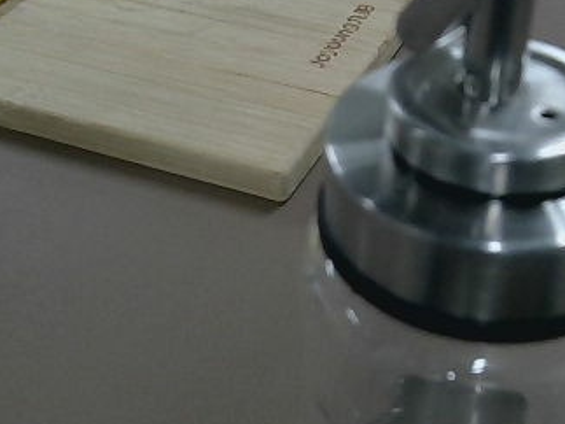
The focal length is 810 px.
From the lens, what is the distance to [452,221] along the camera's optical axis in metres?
0.104

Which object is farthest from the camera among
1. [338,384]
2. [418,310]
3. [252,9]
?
[252,9]

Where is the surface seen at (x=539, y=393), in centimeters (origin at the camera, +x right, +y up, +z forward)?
(3.7, -2.6, 11.2)

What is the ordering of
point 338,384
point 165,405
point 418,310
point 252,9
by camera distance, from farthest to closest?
point 252,9
point 165,405
point 338,384
point 418,310

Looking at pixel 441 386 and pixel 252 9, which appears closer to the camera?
pixel 441 386

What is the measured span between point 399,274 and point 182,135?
0.910ft

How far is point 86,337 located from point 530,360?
0.231 meters

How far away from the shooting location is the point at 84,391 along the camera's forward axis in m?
0.292

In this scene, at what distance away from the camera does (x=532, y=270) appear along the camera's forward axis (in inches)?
4.02

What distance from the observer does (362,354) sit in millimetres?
120

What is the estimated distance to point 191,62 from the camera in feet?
1.387

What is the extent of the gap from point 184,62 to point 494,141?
334mm

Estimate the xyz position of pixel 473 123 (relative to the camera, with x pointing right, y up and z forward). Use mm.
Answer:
(26, 12, 107)

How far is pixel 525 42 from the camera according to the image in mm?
108

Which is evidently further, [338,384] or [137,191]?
[137,191]

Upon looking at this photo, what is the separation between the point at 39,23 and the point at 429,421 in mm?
396

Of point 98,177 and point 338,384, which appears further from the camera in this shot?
point 98,177

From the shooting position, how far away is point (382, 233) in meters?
0.106

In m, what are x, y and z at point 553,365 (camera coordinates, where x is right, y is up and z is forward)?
(0.037, -0.021, 0.108)

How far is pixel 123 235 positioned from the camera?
0.351 metres

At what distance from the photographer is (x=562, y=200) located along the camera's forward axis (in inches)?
4.08

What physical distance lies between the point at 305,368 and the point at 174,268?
7.5cm
